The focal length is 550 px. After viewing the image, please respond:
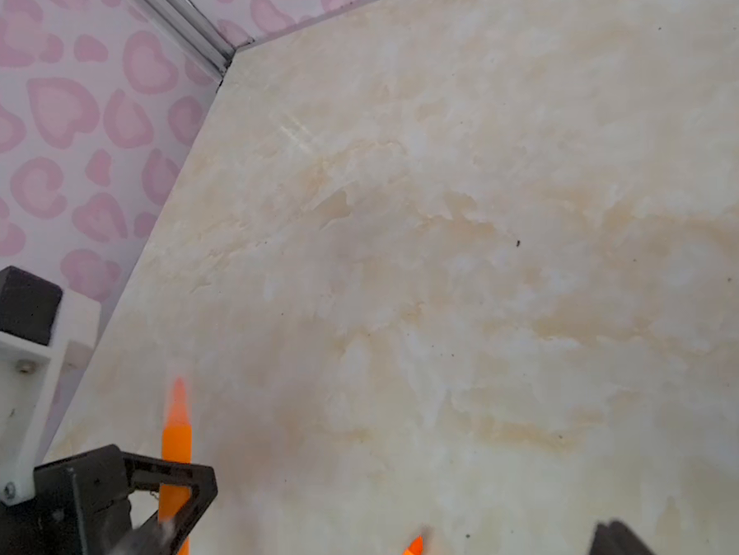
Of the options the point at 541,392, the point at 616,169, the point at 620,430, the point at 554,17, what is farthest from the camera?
the point at 554,17

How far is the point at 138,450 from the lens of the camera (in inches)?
17.32

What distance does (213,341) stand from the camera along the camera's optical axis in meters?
0.444

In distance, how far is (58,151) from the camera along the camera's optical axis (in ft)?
1.967

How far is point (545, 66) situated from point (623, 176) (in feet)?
0.344

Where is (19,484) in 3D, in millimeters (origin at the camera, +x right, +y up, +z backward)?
(-138, -75, -224)

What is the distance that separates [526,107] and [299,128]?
22.7 cm

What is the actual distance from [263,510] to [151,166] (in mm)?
472

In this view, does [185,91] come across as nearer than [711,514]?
No

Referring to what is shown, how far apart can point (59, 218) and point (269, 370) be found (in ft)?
1.199

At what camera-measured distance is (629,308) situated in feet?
0.858

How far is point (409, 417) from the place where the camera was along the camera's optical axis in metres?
0.308

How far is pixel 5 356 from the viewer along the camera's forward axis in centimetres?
24.0

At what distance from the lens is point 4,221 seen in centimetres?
56.8

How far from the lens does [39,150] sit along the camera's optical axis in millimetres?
588

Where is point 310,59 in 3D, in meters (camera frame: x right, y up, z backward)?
(-0.059, 0.207, -0.549)

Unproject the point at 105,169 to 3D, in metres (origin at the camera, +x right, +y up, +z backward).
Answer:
(-0.306, 0.119, -0.638)

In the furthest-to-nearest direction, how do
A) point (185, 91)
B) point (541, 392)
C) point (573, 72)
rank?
1. point (185, 91)
2. point (573, 72)
3. point (541, 392)

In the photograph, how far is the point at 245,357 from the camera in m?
0.412

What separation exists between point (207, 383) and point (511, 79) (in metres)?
0.303

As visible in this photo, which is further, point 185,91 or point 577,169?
point 185,91

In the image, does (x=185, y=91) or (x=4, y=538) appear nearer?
(x=4, y=538)

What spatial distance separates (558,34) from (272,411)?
30.2 cm
